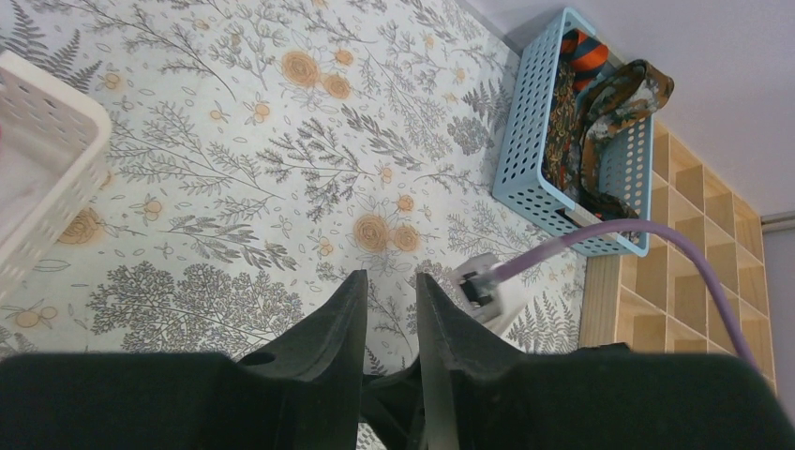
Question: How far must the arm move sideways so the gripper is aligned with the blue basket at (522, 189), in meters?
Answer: 0.144 to the right

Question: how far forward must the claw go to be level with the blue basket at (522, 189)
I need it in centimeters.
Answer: 25.2

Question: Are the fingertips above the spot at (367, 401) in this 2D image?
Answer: yes

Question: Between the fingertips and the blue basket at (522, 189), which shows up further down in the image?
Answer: the fingertips

